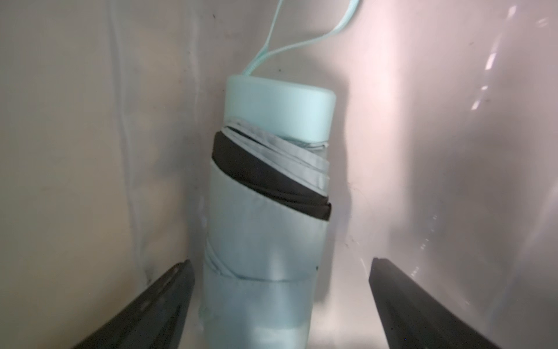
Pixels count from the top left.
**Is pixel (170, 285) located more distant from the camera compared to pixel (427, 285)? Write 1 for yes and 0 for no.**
0

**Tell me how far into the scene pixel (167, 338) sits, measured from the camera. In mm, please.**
81 millimeters

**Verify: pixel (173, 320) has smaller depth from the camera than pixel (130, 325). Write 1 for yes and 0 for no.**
0

